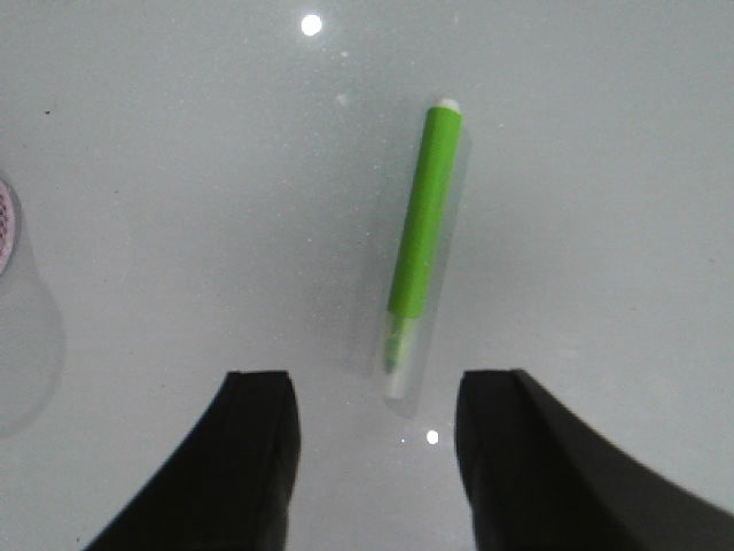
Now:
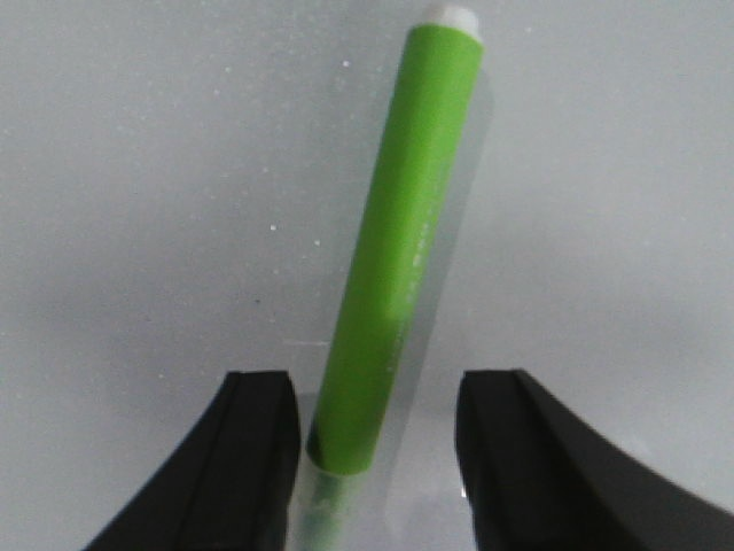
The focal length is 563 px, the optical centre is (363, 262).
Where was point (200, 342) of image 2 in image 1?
[334, 269]
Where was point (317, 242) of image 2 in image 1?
[393, 215]
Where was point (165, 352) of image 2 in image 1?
[316, 275]
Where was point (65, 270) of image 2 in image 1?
[266, 235]
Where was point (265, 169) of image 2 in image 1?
[367, 181]
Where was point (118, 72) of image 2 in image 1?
[296, 139]
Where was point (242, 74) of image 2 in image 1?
[356, 136]
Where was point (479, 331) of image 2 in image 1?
[477, 256]
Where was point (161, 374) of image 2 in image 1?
[313, 287]
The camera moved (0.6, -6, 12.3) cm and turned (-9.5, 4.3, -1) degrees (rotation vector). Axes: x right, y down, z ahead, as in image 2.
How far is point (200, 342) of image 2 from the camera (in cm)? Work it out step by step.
In image 1: (334, 269)
Lens distortion: small
Corrected for the turn = (334, 269) rotated by (9.5, -4.3, 1) degrees = (291, 174)
Shift in y = 174 - 342 = -168 px
Pixels from centre = 174 - 262 = -88 px
Depth = (focal length * move down - pixels from centre * move ahead) / shift = (563 * (-6) - (-88) * 12.3) / (-168) = (-3378 - (-1082.4)) / (-168) = -2295.6 / (-168) = 13.7 cm
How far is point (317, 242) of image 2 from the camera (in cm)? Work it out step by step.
In image 1: (393, 215)
Lens distortion: small
Corrected for the turn = (393, 215) rotated by (9.5, -4.3, 1) degrees = (353, 119)
Shift in y = 119 - 242 = -123 px
Pixels from centre = 119 - 262 = -143 px
Depth = (focal length * move down - pixels from centre * move ahead) / shift = (563 * (-6) - (-143) * 12.3) / (-123) = (-3378 - (-1758.9)) / (-123) = -1619.1 / (-123) = 13.2 cm
